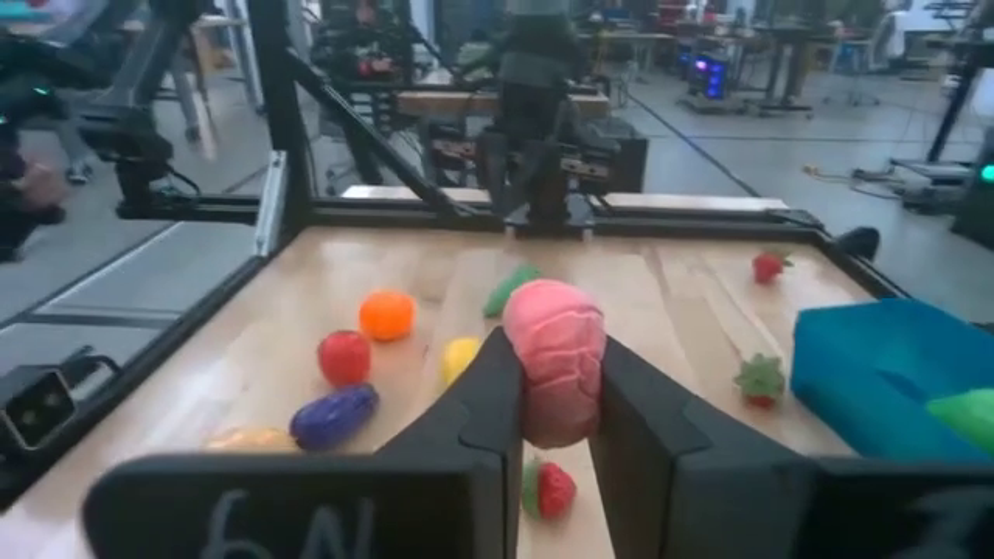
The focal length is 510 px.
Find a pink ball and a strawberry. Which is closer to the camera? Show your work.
Pink ball: at (553, 319), depth: about 9.3 cm
Strawberry: at (771, 261), depth: about 58.3 cm
Compare the depths: 9.3 < 58.3
Closer: pink ball
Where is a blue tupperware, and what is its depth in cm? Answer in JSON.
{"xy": [889, 354], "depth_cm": 43.9}
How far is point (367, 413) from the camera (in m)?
0.377
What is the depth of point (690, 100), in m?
5.205
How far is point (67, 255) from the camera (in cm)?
250.8
